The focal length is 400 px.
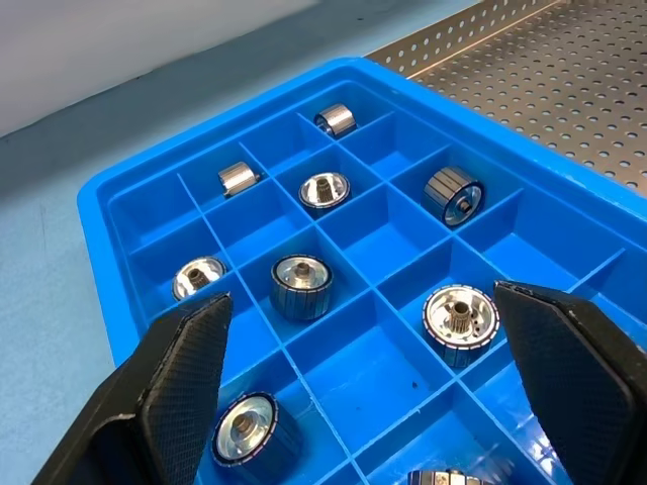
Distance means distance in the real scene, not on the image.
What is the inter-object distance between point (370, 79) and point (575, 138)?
154 millimetres

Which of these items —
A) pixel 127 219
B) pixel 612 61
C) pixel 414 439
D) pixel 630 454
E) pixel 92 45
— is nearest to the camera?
pixel 630 454

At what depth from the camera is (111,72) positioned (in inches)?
19.19

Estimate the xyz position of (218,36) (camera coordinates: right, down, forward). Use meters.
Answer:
(-0.138, -0.274, 0.519)

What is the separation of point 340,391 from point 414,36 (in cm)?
33.3

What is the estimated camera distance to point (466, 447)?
172 mm

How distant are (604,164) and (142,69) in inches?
20.05

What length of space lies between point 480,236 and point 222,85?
14.01 inches

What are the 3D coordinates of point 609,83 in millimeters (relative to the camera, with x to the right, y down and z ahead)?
(235, -134, 324)

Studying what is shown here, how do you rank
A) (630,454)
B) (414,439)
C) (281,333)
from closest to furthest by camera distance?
1. (630,454)
2. (414,439)
3. (281,333)

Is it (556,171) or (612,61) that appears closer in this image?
(556,171)

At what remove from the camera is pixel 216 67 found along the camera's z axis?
48.5cm

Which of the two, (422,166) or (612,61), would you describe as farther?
(612,61)

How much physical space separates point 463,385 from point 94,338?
0.229 m

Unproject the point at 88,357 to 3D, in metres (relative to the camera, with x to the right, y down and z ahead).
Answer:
(-0.149, 0.071, 0.251)

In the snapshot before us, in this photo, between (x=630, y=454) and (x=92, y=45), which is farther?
(x=92, y=45)

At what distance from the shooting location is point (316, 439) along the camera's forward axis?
0.618 feet

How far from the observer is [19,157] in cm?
43.0

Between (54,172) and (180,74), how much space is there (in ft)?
0.627

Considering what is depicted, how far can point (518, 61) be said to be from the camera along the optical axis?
0.365 metres

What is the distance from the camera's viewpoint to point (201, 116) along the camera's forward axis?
42.1 centimetres

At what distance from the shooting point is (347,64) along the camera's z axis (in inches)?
12.29

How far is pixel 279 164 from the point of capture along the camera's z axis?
1.062ft
